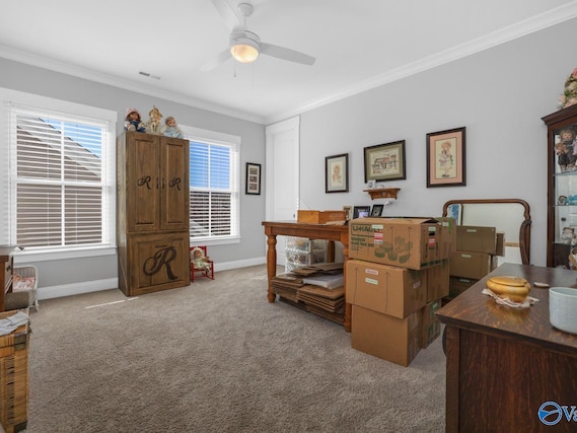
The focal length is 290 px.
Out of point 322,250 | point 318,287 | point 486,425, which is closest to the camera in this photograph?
point 486,425

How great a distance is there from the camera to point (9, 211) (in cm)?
340

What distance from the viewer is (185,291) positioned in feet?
12.6

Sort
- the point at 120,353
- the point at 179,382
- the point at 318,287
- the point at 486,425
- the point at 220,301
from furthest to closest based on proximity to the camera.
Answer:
the point at 220,301
the point at 318,287
the point at 120,353
the point at 179,382
the point at 486,425

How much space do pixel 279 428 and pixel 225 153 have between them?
14.7 ft

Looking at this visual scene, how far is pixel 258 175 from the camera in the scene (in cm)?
559

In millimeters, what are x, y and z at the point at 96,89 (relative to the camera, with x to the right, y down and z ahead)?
(-2449, -1628, 3873)

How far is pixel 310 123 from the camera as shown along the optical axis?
4823 mm

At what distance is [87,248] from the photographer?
3869 mm

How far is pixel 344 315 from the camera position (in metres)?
2.62

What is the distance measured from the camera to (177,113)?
4.56 metres

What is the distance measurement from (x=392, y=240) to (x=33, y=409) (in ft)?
7.45

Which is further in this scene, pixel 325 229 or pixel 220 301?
pixel 220 301

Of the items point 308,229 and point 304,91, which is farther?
point 304,91

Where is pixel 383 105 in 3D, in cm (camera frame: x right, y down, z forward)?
(127, -146, 381)

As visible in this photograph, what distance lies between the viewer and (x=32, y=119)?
354 centimetres

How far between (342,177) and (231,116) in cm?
232

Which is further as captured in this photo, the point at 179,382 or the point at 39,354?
the point at 39,354

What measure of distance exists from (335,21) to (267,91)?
1.82 m

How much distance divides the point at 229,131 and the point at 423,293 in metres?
4.22

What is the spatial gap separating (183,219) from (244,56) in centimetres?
248

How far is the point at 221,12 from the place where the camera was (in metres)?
2.11

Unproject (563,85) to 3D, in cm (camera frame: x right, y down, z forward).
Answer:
(243, -116, 248)
